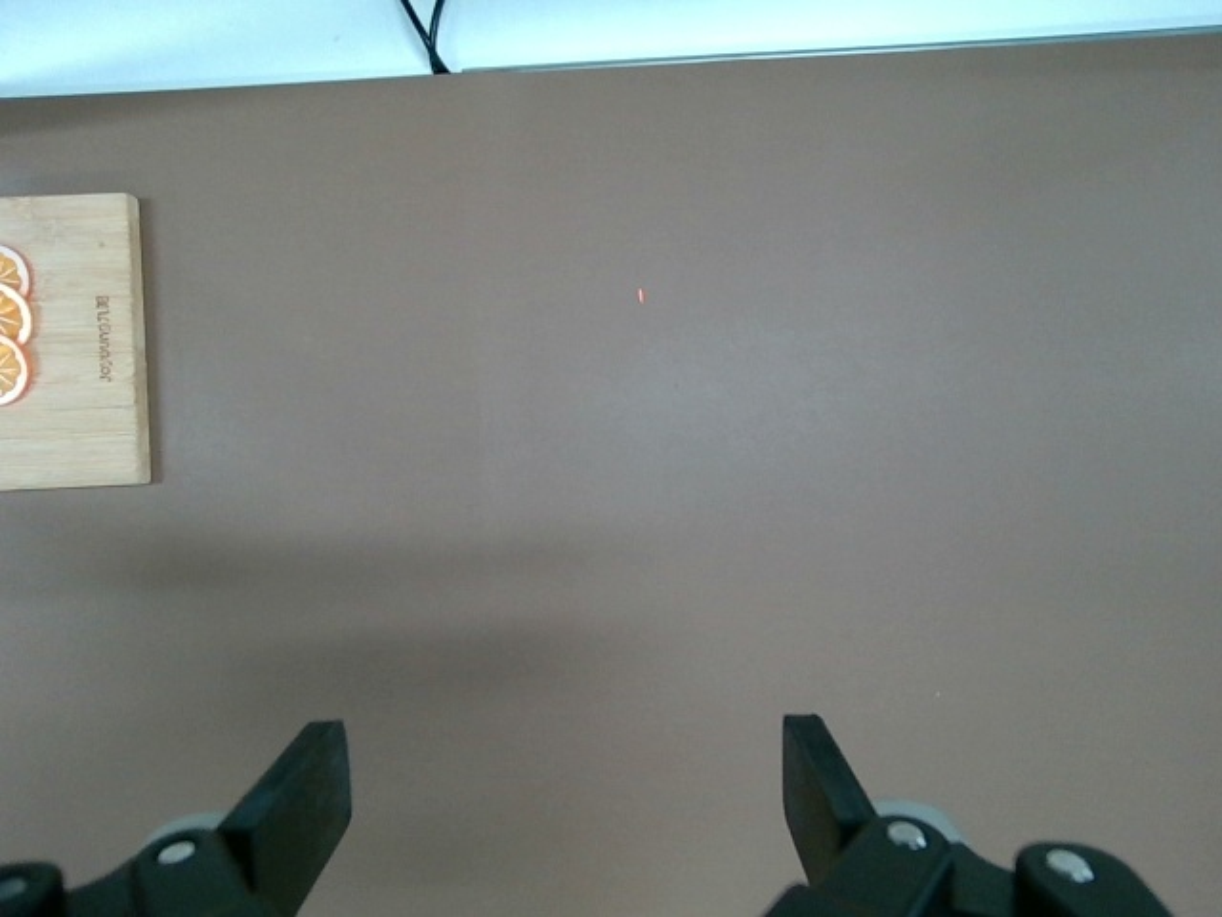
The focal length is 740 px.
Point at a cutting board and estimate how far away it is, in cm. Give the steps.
Pixel: (73, 419)
Opposite edges: (64, 195), (75, 485)
Apparent size = √((75 − 64)² + (485 − 195)²) = 290 px
Physical size ≈ 23.5 cm
Distance from the camera = focal length × physical size / apparent size = 740 × 23.5 / 290 = 60.0 cm
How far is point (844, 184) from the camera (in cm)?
60.6
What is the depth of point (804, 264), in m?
0.607
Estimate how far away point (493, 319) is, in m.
0.609
